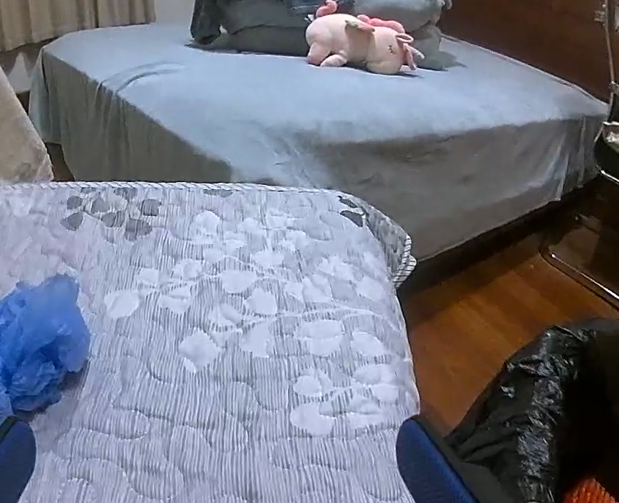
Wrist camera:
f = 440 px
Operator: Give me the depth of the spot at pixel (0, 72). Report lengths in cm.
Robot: about 44.9 cm
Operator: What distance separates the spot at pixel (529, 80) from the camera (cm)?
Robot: about 147.6 cm
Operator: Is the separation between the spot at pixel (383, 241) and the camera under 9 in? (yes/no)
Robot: no
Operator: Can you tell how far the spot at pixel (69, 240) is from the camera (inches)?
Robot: about 11.6 in
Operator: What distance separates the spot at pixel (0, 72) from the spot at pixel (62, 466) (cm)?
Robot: about 54.0 cm
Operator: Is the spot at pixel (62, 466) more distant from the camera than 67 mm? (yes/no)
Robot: yes
